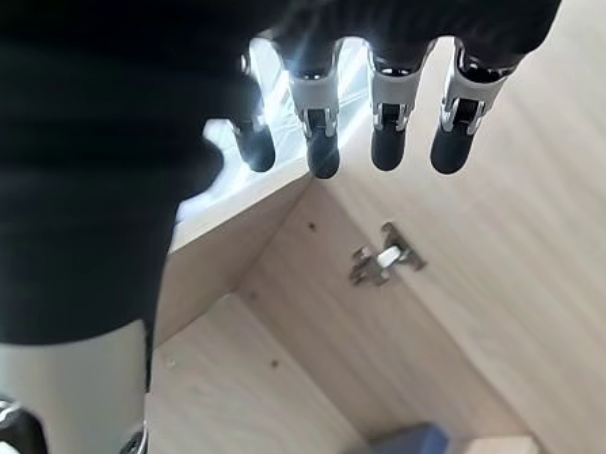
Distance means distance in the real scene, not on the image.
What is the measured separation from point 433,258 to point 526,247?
0.304 ft

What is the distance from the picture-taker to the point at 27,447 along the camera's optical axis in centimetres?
7.6

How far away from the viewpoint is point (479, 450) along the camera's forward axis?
48.9 centimetres

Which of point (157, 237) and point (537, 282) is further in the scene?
point (537, 282)

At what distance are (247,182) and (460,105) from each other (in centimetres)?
30.5

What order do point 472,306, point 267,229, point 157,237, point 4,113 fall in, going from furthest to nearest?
point 267,229
point 472,306
point 157,237
point 4,113

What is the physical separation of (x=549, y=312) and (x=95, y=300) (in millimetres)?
446

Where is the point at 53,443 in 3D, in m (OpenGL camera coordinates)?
(-0.046, -0.040, -0.077)

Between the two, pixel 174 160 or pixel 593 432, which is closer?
pixel 174 160

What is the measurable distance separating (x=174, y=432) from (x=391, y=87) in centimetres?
57.2

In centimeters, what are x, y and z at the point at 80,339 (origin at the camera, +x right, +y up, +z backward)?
(-3.7, -1.9, -7.0)

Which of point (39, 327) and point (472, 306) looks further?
point (472, 306)

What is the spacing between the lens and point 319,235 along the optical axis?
53.9cm

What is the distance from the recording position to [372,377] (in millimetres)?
583

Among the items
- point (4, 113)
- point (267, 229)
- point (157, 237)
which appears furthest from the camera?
point (267, 229)

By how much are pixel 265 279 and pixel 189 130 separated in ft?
1.868

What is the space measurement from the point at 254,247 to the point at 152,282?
0.488m

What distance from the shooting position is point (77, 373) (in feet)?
0.238

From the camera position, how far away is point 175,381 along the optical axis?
1.960 ft

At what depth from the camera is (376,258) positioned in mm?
503

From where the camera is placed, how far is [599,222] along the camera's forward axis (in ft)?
1.194

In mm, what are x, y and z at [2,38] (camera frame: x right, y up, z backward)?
(-31, 19, -46)

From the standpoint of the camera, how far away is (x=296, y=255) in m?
0.575
